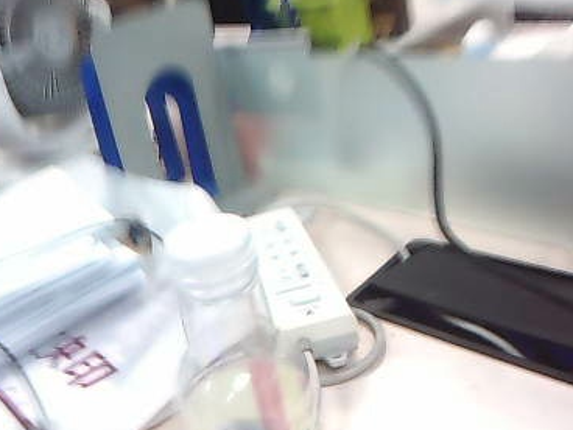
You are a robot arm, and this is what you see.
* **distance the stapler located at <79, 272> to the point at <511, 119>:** stapler not visible
